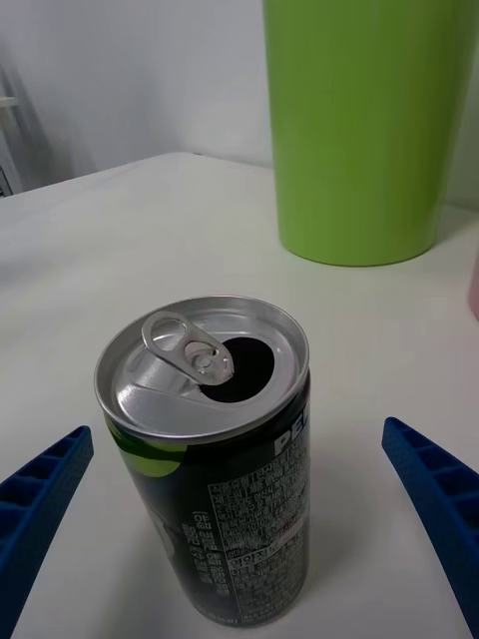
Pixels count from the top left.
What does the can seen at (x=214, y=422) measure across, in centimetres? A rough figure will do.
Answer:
5 centimetres or so.
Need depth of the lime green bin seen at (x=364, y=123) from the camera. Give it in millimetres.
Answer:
Its depth is about 274 millimetres.
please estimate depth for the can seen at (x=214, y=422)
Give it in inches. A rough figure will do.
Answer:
The can seen at (x=214, y=422) sits about 3 inches away.
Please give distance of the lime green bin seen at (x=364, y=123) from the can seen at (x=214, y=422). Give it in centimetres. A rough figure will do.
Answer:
Approximately 27 centimetres.
